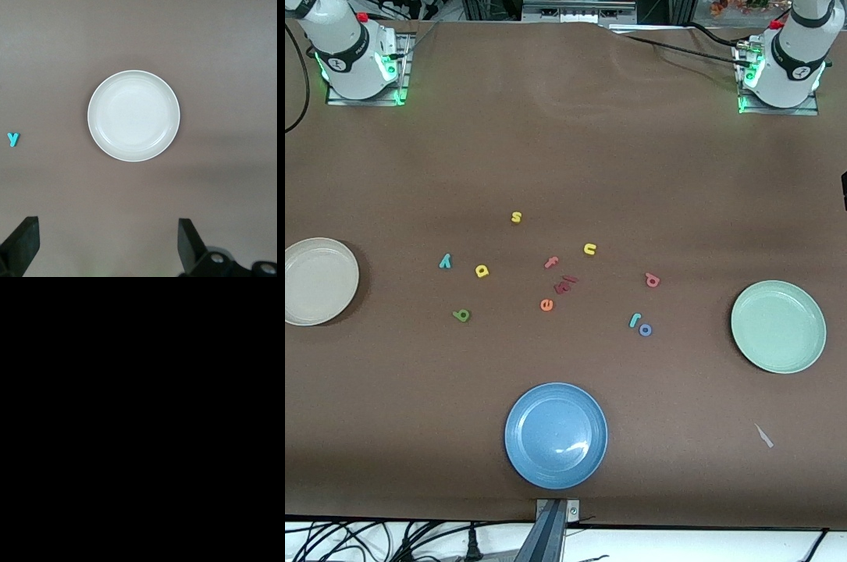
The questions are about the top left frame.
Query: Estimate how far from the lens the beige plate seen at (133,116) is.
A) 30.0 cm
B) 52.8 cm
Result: B)
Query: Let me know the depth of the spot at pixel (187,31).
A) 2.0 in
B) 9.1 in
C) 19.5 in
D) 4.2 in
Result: C)
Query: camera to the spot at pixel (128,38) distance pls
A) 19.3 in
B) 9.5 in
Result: A)
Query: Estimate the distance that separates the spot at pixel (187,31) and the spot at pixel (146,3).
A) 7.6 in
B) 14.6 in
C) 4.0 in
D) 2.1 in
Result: C)
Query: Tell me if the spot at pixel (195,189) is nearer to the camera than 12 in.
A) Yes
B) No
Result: B)
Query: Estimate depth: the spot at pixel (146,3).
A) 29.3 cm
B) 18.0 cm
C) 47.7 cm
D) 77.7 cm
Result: C)
